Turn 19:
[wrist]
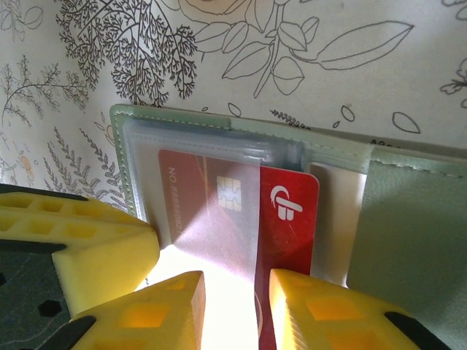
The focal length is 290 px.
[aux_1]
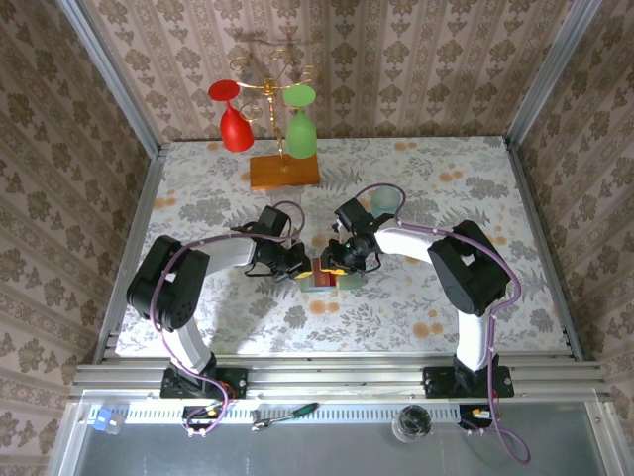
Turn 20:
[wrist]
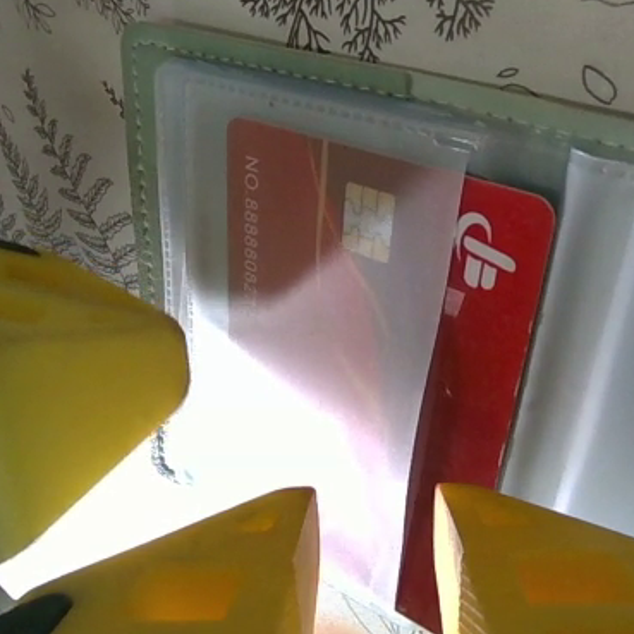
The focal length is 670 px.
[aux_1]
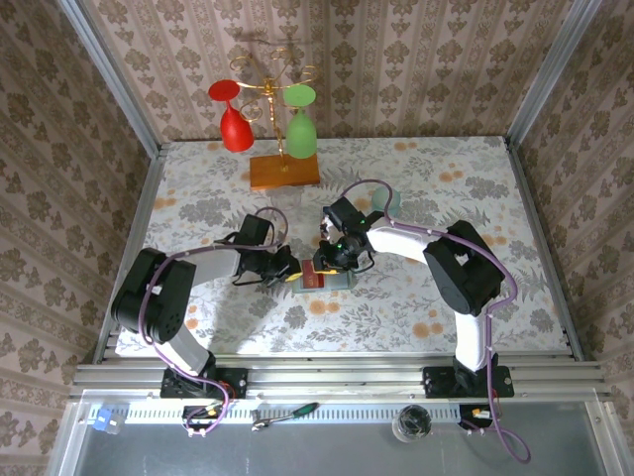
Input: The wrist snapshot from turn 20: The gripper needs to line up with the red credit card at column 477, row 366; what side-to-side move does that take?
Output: The left/right gap between the gripper fingers and the red credit card at column 477, row 366 measures 1.5 cm right.
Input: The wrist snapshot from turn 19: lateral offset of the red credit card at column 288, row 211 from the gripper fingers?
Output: The horizontal offset in the image from the tool tip to the red credit card at column 288, row 211 is 1.4 cm right.
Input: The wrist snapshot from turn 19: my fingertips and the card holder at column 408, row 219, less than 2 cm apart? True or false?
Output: false
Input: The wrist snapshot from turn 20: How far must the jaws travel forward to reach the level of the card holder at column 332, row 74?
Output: Depth-wise, along the approach, the card holder at column 332, row 74 lies in front of the fingers by 3.8 cm.
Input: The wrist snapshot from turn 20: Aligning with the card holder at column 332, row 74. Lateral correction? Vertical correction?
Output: The gripper is lined up with the card holder at column 332, row 74 once it moves 0.7 cm left and 5.4 cm up.
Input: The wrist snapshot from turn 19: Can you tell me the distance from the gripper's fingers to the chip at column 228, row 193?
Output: The chip at column 228, row 193 lies roughly 3.0 cm from the fingertips.
